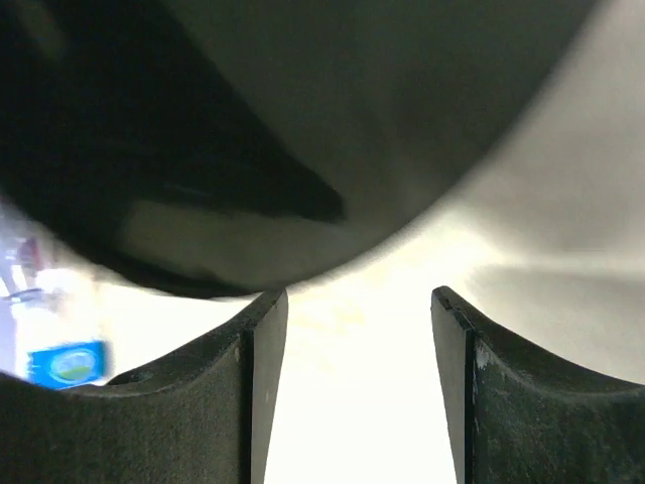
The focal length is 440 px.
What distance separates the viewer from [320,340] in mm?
247

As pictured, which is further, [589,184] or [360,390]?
[360,390]

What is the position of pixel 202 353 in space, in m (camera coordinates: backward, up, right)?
(-0.091, -0.023, -0.024)

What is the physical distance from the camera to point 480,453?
8.7 cm

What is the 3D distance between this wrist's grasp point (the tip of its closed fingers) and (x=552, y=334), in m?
0.078

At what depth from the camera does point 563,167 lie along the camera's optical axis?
15.6 centimetres

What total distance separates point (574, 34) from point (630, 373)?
0.408 feet

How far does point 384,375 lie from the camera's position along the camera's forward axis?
214mm

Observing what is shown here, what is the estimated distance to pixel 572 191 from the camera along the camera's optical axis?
154 millimetres

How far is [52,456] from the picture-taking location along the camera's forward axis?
0.148 ft

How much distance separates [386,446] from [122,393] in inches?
7.22

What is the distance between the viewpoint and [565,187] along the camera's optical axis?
15.6 cm

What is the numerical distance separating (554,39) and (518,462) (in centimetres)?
15.3

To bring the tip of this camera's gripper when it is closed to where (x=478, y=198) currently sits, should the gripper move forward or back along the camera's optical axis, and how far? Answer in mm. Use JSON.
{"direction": "forward", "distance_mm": 32}

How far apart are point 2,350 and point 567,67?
0.886 meters

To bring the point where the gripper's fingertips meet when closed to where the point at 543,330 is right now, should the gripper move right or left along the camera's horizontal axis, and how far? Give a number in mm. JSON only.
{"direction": "right", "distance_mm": 73}

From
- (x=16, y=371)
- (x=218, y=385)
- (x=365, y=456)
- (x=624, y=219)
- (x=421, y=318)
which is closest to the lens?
(x=218, y=385)

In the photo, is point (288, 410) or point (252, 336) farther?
point (288, 410)

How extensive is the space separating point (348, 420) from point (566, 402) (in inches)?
7.79

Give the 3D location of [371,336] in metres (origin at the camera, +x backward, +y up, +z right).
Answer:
(-0.221, -0.048, 0.025)

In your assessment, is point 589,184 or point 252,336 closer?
point 252,336

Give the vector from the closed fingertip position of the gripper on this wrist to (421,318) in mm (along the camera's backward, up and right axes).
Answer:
(-51, -18, 34)

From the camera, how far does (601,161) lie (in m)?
0.147

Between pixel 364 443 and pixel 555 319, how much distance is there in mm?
120

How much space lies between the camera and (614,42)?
5.70 inches

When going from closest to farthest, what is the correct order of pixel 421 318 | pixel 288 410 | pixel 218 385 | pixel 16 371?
1. pixel 218 385
2. pixel 421 318
3. pixel 288 410
4. pixel 16 371

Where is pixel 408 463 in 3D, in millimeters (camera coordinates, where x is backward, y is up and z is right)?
(-203, -106, 41)
